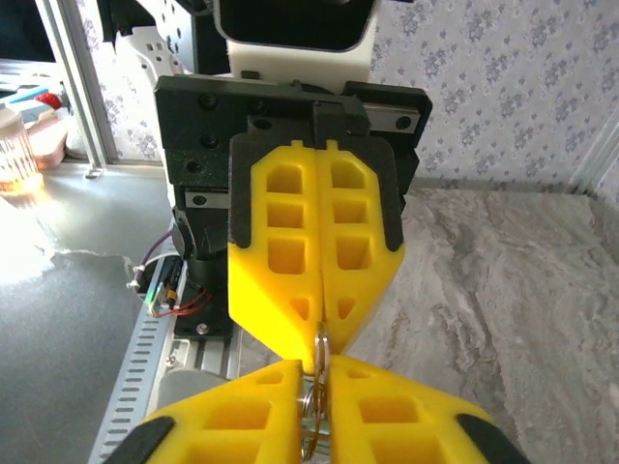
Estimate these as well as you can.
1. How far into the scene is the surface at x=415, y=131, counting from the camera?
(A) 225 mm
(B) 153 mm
B
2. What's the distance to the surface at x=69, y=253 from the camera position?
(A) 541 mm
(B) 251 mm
A
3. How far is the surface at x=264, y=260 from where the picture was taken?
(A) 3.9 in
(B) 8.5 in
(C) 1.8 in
A
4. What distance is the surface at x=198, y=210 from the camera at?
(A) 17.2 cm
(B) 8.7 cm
A
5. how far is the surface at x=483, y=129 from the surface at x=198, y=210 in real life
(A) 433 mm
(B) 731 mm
B
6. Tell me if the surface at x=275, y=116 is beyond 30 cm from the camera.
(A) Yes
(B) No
B
